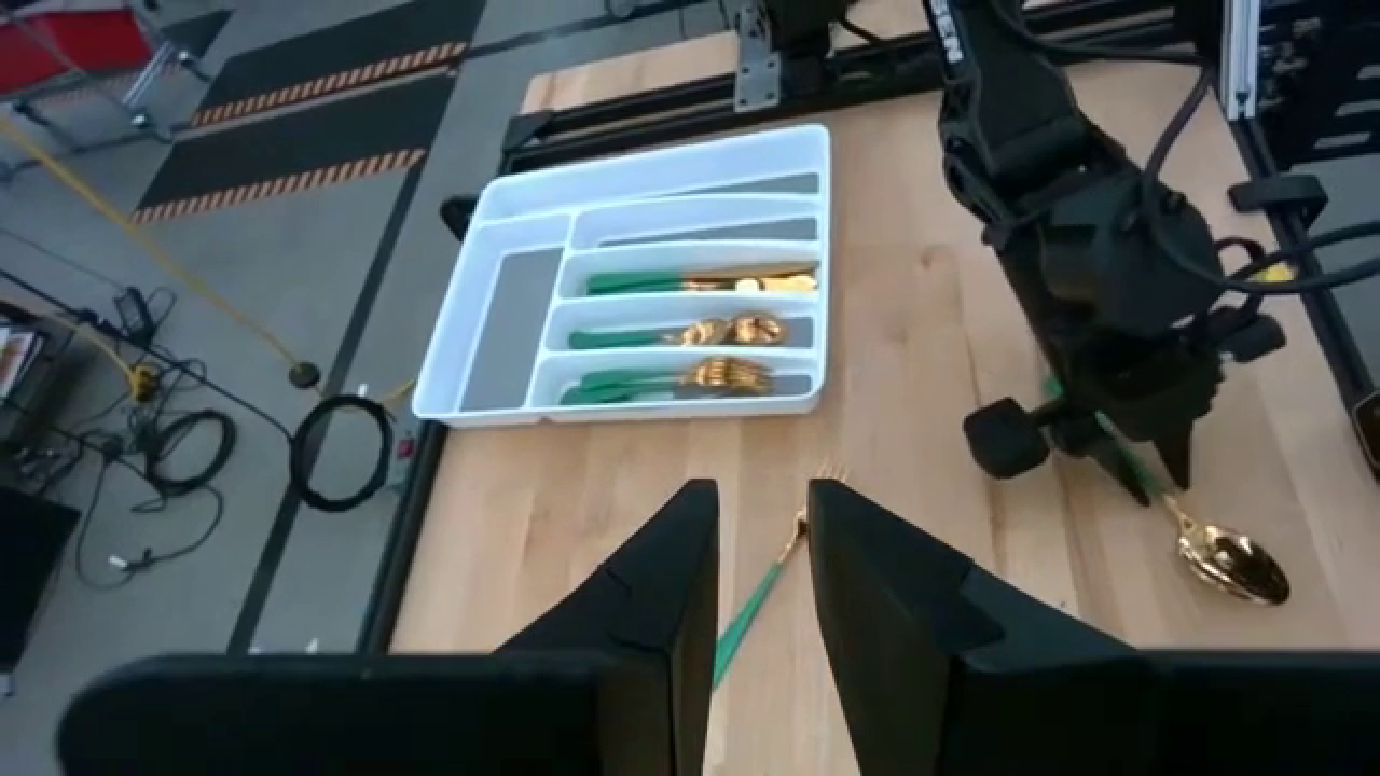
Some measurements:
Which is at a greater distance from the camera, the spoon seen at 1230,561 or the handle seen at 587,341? The more distant is the handle.
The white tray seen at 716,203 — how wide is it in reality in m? 0.384 meters or so.
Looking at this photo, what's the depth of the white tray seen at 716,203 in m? 0.701 meters or so.
